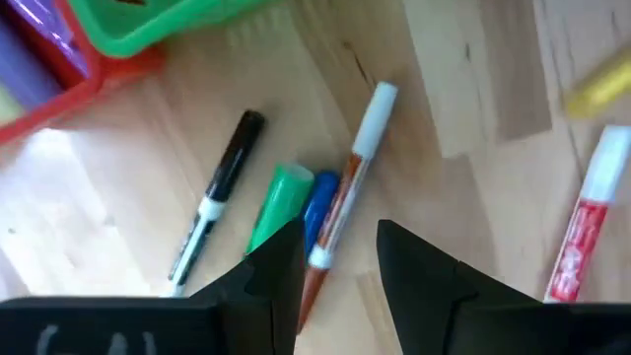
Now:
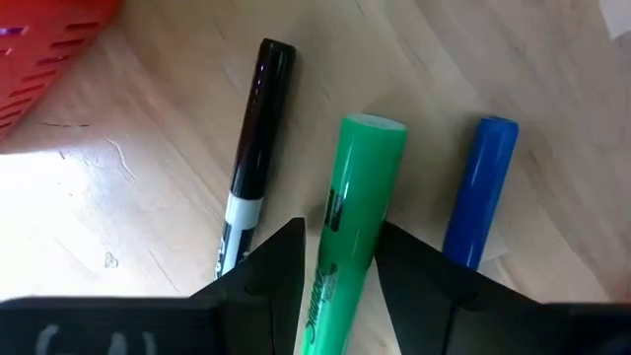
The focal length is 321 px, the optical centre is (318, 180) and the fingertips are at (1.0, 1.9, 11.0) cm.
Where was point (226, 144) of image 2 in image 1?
[209, 160]
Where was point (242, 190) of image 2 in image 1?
[213, 195]
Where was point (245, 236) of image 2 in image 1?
[209, 224]
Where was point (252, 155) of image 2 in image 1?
[225, 174]
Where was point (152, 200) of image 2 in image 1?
[151, 185]
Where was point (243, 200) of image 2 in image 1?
[212, 201]
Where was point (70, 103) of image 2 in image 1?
[112, 113]
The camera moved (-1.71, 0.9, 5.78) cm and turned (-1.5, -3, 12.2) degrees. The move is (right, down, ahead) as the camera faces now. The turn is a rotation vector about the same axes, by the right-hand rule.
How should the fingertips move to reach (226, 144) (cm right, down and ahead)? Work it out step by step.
Match in image 1: (209, 160)
Lens distortion: small
Corrected for the turn = (209, 160) rotated by (1.5, 3, -12.2) degrees = (225, 173)
Shift in y = 173 − 144 = 29 px
Pixels from centre = 173 − 180 = -7 px
Depth = (focal length × move down − pixels from centre × move ahead) ÷ shift = (321 × 0.9 − (-7) × 5.78) ÷ 29 = (288.9 − (-40.46)) ÷ 29 = 329.36 ÷ 29 = 11.4 cm
Right of the camera = (x − centre x) × depth ÷ focal length = (226 − 318) × 11.4 ÷ 321 = -3.3 cm
Down from the camera = (y − centre y) × depth ÷ focal length = (144 − 180) × 11.4 ÷ 321 = -1.3 cm
Offset = (right, down, depth) − fingertips = (-3.3, -1.3, 11.4) − (1.0, 1.9, 11.0) = (-4.3, -3.2, 0.4) cm
Between the fingers? no
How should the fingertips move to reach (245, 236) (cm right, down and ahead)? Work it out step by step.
Match in image 1: (209, 224)
Lens distortion: small
Corrected for the turn = (209, 224) rotated by (1.5, 3, -12.2) degrees = (238, 235)
Shift in x = 238 − 245 = -7 px, too small to triangulate
Estimated depth ≈ 10.6 cm
Right of the camera = (x − centre x) × depth ÷ focal length = (245 − 318) × 10.6 ÷ 321 = -2.4 cm
Down from the camera = (y − centre y) × depth ÷ focal length = (236 − 180) × 10.6 ÷ 321 = 1.8 cm
Offset = (right, down, depth) − fingertips = (-2.4, 1.8, 10.6) − (1.0, 1.9, 11.0) = (-3.4, -0.1, -0.4) cm
Between the fingers? maybe
